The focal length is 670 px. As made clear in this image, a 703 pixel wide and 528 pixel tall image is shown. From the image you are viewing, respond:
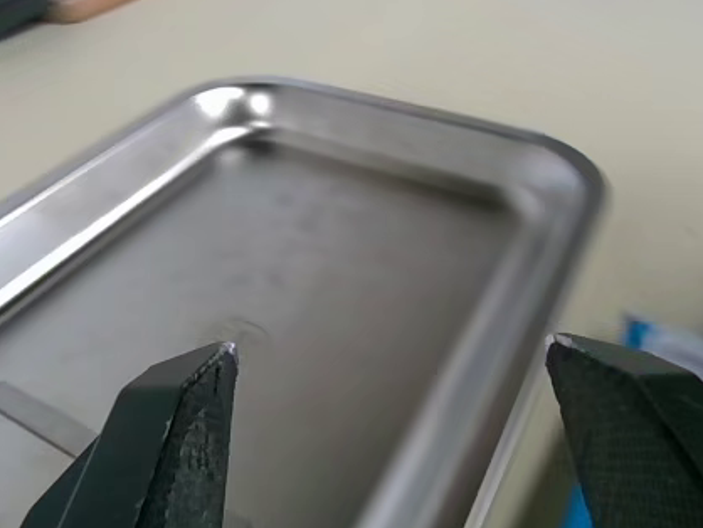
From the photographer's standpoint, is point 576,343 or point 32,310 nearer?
point 576,343

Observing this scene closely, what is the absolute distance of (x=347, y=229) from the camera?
0.289m

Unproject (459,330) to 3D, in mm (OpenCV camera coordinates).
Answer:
(38, 23, 233)

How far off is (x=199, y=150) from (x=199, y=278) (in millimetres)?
98

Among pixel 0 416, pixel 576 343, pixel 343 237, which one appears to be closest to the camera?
pixel 576 343

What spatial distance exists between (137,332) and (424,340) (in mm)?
107

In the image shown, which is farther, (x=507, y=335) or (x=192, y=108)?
(x=192, y=108)

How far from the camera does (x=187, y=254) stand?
280 millimetres

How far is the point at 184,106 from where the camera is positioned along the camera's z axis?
12.97 inches

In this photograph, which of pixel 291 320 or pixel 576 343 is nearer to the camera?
pixel 576 343

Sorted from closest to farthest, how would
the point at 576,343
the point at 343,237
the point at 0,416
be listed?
the point at 576,343 → the point at 0,416 → the point at 343,237

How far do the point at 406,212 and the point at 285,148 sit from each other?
8.4 cm

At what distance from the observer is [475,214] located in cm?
29.0

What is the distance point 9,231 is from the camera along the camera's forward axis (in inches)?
10.20

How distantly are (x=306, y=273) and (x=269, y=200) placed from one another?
0.183 ft

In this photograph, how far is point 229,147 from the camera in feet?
1.139

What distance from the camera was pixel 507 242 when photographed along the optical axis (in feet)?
0.887

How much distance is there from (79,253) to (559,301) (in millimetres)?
197

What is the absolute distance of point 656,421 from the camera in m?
0.071

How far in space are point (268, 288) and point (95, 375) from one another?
73mm

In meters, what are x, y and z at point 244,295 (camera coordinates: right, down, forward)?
(-0.042, 0.012, 0.260)

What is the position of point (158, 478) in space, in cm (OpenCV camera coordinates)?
(-1.9, 2.1, 6.3)

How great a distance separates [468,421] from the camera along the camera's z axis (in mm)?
202
